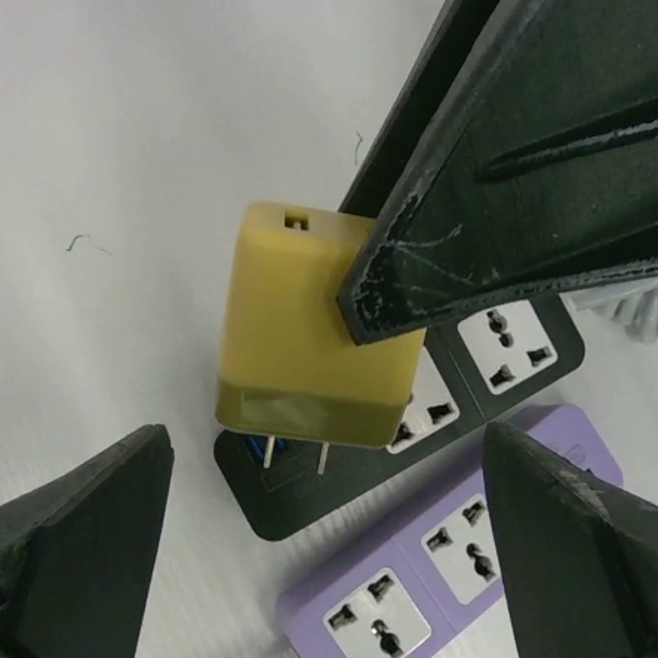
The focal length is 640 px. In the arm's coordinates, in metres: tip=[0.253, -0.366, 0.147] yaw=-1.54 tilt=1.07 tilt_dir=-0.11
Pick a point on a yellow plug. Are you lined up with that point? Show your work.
Yellow plug: at (291, 319)
Where the gripper would land if it went straight down: (326, 438)
Error right in the picture ≈ -0.013 m
Error up in the picture ≈ 0.020 m
Picture right, in the arm's axes = (cos(yaw), sin(yaw)) = (cos(-1.54), sin(-1.54)) = (0.031, -1.000)
Picture up, in the arm's axes = (-sin(yaw), cos(yaw)) = (1.000, 0.031)
Move = error right × picture right + error up × picture up = -0.013 × (0.031, -1.000) + 0.020 × (1.000, 0.031) = (0.020, 0.014) m
New position = tip + move = (0.253, -0.366) + (0.020, 0.014) = (0.273, -0.352) m
Length of the move = √(0.020² + 0.014²) = 0.024 m
Lined up (within 0.02 m)? 0.024 ≥ 0.02, so no
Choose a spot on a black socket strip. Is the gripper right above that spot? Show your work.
Black socket strip: at (526, 349)
Where the gripper would land if it went straight down: (326, 438)
Error right in the picture ≈ 0.106 m
Error up in the picture ≈ 0.041 m
Picture right, in the arm's axes = (cos(yaw), sin(yaw)) = (cos(-1.54), sin(-1.54)) = (0.031, -1.000)
Picture up, in the arm's axes = (-sin(yaw), cos(yaw)) = (1.000, 0.031)
Move = error right × picture right + error up × picture up = 0.106 × (0.031, -1.000) + 0.041 × (1.000, 0.031) = (0.044, -0.105) m
New position = tip + move = (0.253, -0.366) + (0.044, -0.105) = (0.297, -0.471) m
Length of the move = √(0.044² + (-0.105)²) = 0.114 m
Lined up (within 0.02 m)? 0.114 ≥ 0.02, so no
